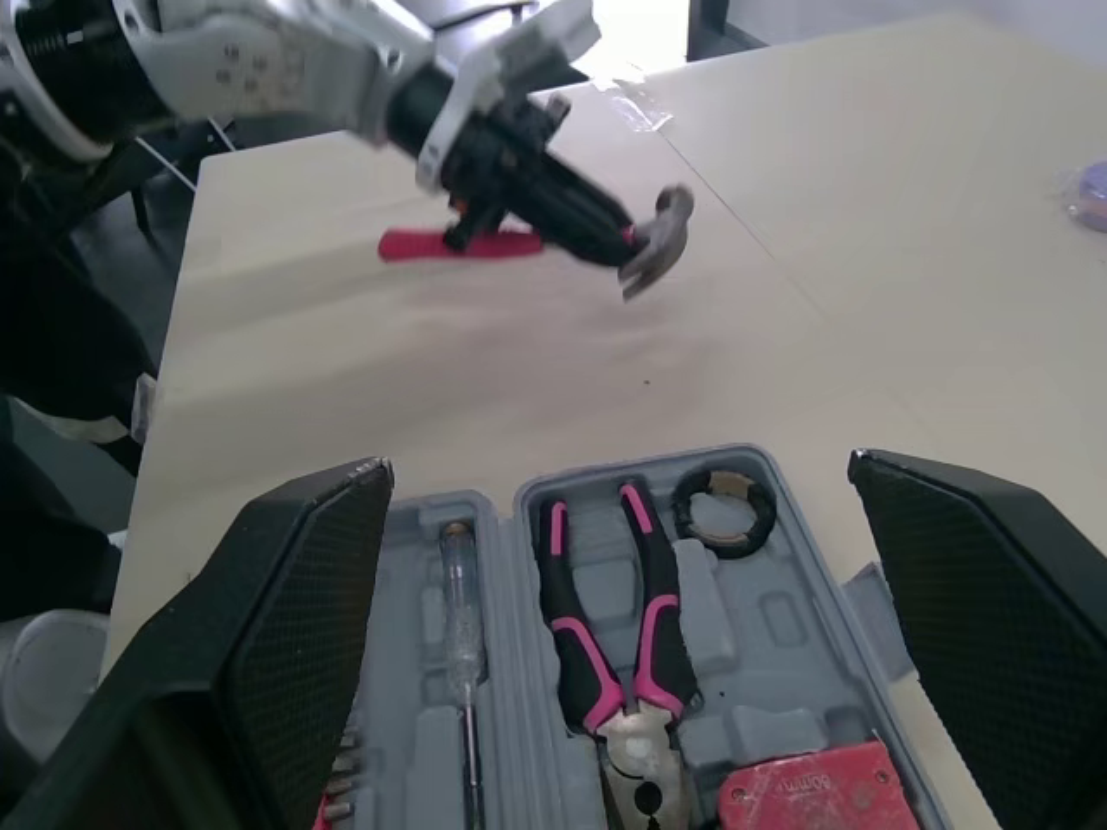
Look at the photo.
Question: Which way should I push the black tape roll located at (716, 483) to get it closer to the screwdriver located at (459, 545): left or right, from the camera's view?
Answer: Left

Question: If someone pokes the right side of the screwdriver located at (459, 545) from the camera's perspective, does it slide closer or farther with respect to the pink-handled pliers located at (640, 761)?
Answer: Farther

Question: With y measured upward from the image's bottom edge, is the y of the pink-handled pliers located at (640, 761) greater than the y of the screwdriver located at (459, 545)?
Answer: No

